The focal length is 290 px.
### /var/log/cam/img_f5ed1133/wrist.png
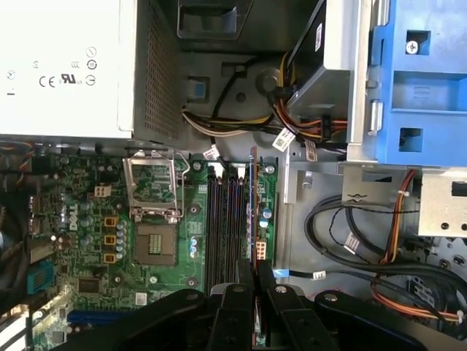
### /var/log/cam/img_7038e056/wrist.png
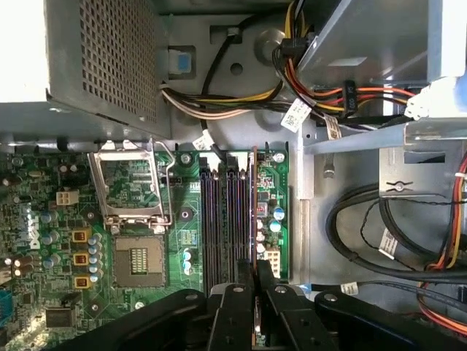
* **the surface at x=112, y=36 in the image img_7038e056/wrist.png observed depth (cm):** 12.3
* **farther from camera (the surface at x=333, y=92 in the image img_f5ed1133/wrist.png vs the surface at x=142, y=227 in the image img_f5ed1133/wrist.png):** surface at x=142, y=227 in the image img_f5ed1133/wrist.png
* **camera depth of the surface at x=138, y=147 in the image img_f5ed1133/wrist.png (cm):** 25.5
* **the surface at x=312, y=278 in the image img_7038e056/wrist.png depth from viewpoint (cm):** 24.5
